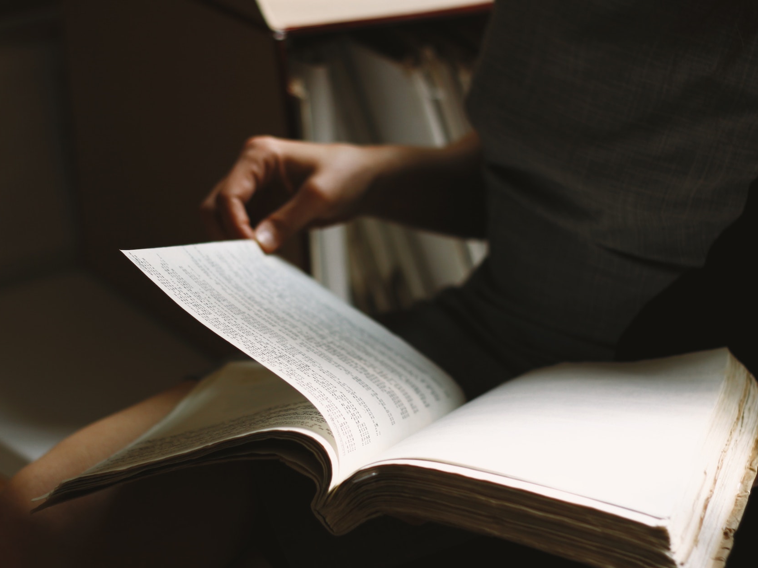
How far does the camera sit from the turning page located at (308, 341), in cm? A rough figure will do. roughly 58cm
